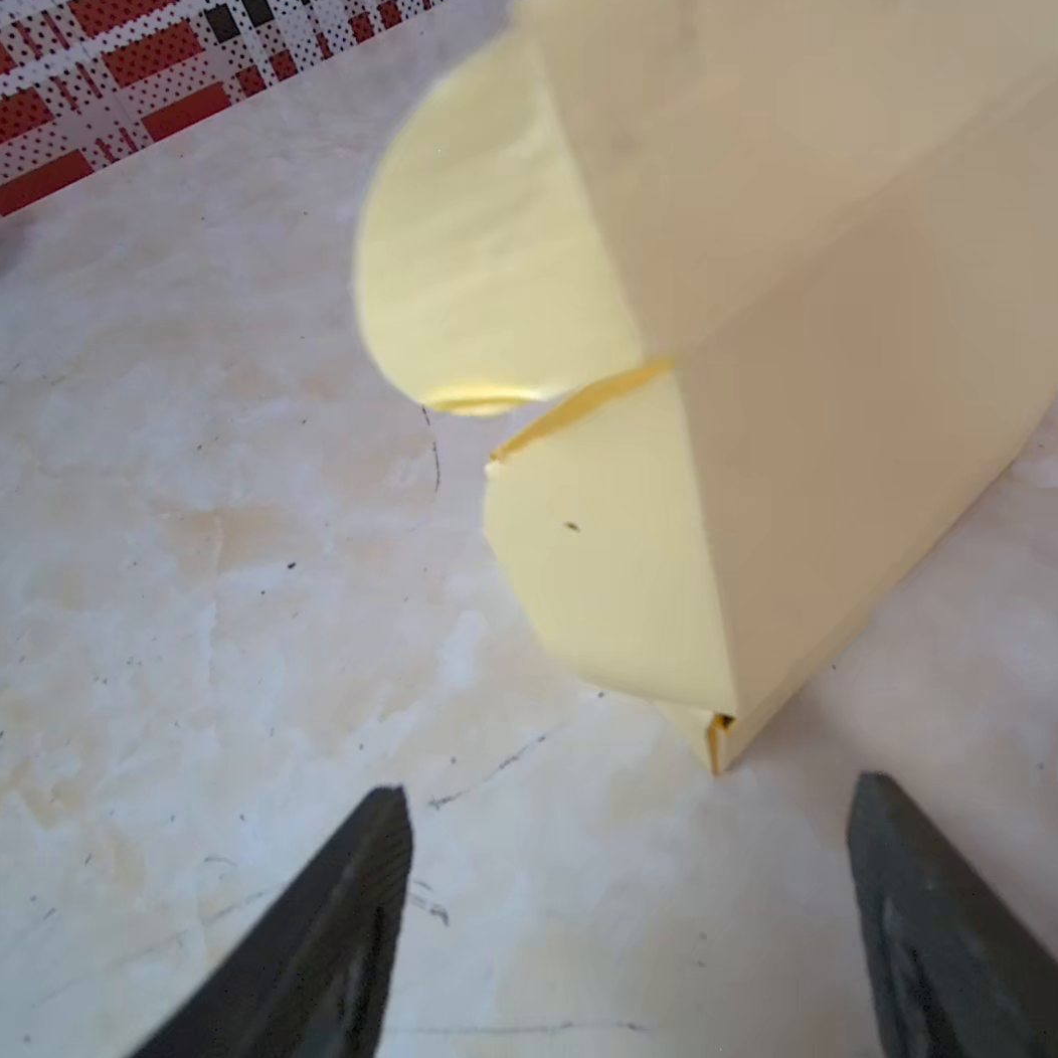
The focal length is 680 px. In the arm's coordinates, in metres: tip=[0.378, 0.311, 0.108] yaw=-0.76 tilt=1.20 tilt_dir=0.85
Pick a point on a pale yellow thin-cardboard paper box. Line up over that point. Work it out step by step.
Pale yellow thin-cardboard paper box: at (741, 207)
Spot straight below the gripper: (660, 942)
Offset right in the picture ≈ 0.023 m
Offset up in the picture ≈ 0.052 m
Picture right, in the arm's axes = (cos(yaw), sin(yaw)) = (cos(-0.76), sin(-0.76)) = (0.725, -0.689)
Picture up, in the arm's axes = (-sin(yaw), cos(yaw)) = (0.689, 0.725)
Move = offset right × picture right + offset up × picture up = 0.023 × (0.725, -0.689) + 0.052 × (0.689, 0.725) = (0.053, 0.022) m
New position = tip + move = (0.378, 0.311) + (0.053, 0.022) = (0.431, 0.333) m
Length of the move = √(0.053² + 0.022²) = 0.057 m
Lined up before the move (within 0.02 m)? 0.057 ≥ 0.02, so no
